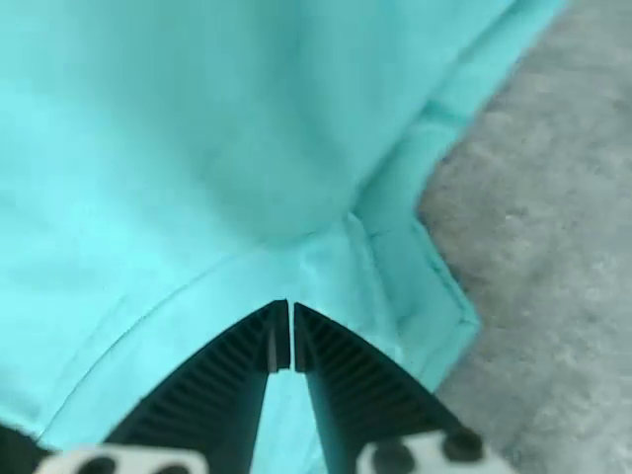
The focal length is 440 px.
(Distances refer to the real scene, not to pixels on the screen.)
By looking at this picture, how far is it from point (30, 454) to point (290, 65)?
0.18 metres

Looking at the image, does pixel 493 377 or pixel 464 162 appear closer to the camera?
pixel 464 162

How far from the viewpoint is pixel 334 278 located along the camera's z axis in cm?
15.4

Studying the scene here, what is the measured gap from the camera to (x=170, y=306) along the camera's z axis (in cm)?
15.9

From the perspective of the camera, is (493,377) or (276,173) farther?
(493,377)

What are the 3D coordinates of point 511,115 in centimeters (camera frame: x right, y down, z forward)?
(6.4, -4.0, 14.5)

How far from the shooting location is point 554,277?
16.2 centimetres

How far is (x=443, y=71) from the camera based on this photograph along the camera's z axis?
0.14 metres

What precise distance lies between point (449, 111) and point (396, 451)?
109mm

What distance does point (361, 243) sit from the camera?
15.6cm

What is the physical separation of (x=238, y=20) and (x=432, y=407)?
0.402 ft

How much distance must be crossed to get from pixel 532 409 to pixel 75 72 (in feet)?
0.69

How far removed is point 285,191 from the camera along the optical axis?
0.514ft

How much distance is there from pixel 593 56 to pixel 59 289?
193 mm

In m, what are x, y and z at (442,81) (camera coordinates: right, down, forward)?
(0.041, -0.050, 0.142)

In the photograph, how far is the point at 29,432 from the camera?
172mm

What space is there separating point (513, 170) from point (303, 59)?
79 mm

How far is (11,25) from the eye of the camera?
140 mm

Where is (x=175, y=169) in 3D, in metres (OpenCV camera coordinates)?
(-0.047, -0.023, 0.151)

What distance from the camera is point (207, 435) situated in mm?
82

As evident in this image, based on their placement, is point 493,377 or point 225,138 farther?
point 493,377
